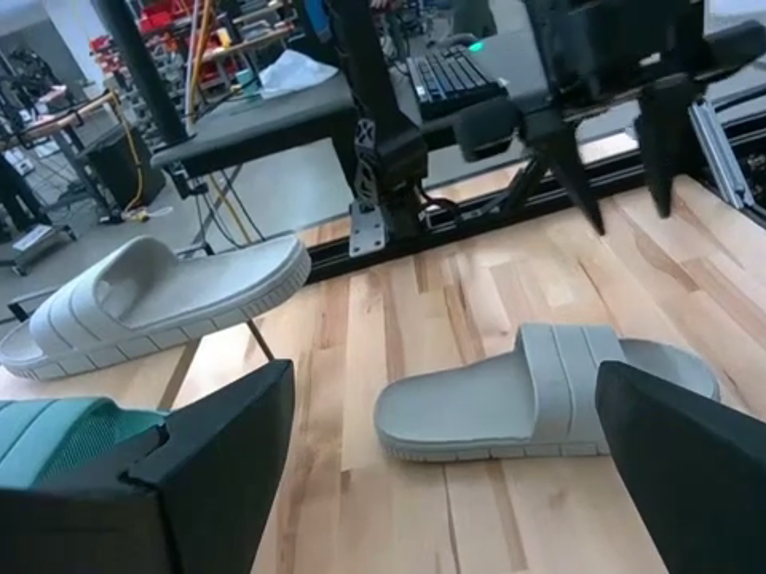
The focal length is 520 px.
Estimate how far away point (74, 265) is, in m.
3.34
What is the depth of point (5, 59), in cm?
379.4
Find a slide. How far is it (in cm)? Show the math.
Location: (540, 391)
Edge pixels: (543, 325), (549, 455)
Size in pixels = √((549 − 543)² + (455 − 325)²) = 130 px
Physical size ≈ 9.7 cm
Distance from the camera = focal length × physical size / size in pixels = 520 × 9.7 / 130 = 38.8 cm
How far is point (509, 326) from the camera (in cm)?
51.9
